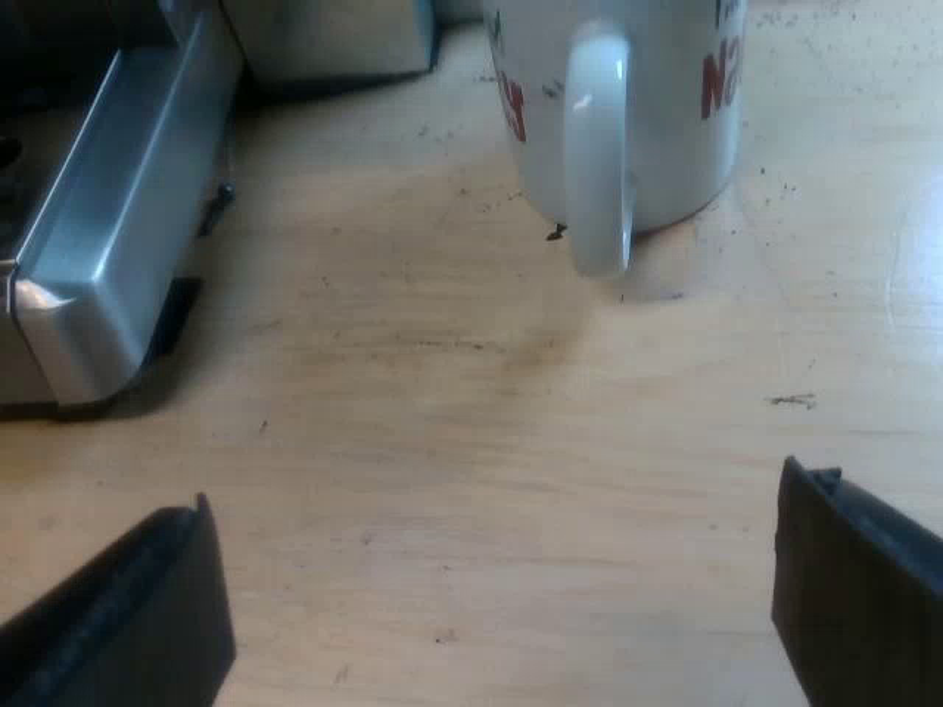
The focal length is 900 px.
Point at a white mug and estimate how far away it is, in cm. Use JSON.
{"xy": [621, 96], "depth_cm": 24.0}
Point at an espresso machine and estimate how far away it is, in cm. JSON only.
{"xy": [120, 87], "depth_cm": 32.7}
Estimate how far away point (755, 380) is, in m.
0.271
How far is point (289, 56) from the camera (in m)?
0.386
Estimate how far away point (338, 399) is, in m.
0.297
